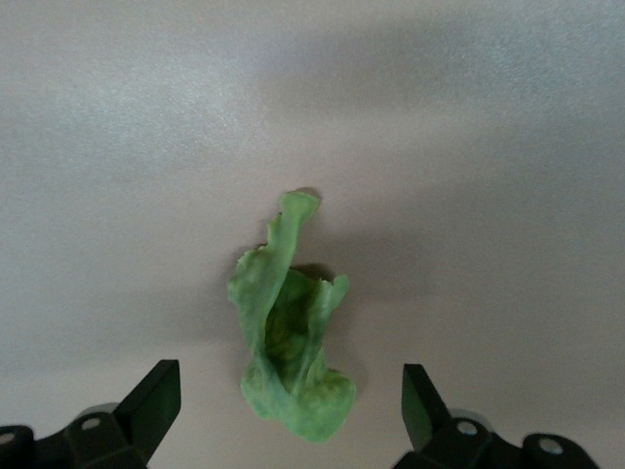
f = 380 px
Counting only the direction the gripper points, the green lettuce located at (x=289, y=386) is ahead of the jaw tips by 1 centimeter.
